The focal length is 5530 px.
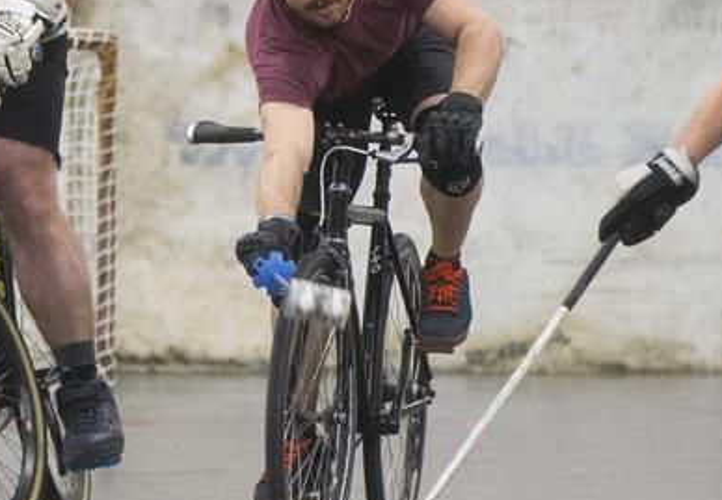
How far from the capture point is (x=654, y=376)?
740 inches

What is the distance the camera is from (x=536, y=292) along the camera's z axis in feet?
61.4

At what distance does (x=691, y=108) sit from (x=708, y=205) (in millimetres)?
341

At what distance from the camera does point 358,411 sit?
11.9 metres

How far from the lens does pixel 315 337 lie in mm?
11422

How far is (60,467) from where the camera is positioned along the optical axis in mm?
13136

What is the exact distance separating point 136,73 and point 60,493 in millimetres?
5714

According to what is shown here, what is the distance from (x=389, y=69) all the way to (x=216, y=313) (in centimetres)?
606

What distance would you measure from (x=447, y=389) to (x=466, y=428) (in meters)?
1.60

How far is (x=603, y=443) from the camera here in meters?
16.0

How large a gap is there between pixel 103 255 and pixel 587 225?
5.52ft

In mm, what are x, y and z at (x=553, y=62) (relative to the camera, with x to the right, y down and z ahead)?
(652, -637, 18734)

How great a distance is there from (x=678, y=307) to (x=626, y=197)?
24.8 feet

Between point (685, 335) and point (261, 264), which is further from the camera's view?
point (685, 335)

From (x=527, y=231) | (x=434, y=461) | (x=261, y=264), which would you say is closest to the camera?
(x=261, y=264)

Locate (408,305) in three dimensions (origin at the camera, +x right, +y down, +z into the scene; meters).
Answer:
(0.11, 0.13, 12.66)

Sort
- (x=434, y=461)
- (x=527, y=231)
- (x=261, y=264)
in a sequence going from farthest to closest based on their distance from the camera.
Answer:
(x=527, y=231)
(x=434, y=461)
(x=261, y=264)

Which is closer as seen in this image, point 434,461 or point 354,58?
point 354,58

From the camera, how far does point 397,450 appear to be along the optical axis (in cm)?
1303

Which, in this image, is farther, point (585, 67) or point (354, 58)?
point (585, 67)

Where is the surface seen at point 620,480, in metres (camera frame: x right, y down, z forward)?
(0.69, 0.61, 14.70)

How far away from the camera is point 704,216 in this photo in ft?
61.3

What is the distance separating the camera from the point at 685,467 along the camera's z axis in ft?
49.7
